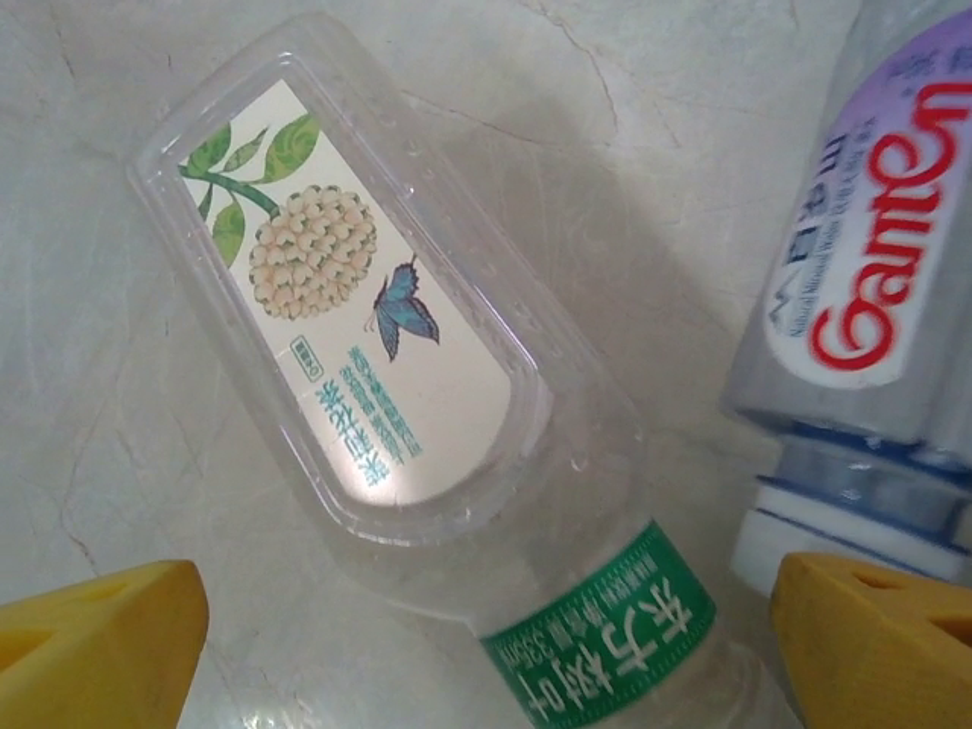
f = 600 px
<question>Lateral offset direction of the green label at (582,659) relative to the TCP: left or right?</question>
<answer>That's right.</answer>
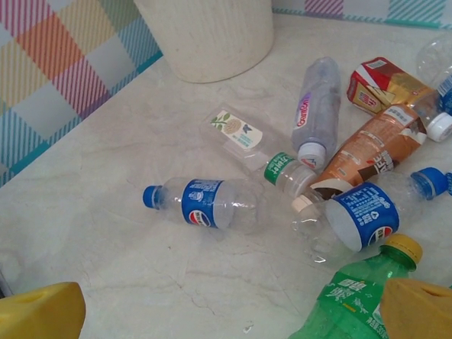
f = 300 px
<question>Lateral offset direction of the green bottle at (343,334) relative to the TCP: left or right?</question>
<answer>That's right.</answer>
